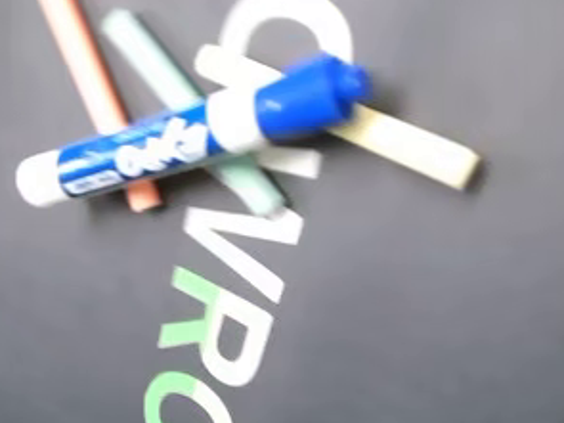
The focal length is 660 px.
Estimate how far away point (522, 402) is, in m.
0.176
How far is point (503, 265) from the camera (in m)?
0.172
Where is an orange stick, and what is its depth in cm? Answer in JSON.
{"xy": [64, 16], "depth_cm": 22.4}
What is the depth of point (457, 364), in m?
0.184
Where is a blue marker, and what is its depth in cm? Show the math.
Pixel: (238, 121)
Edges: (184, 108), (203, 162)
Size in pixels = √((203 - 184)² + (162 - 108)²) = 57 px
True size ≈ 1.6 cm
Distance from the camera = focal length × true size / size in pixels = 660 × 1.6 / 57 = 18.5 cm
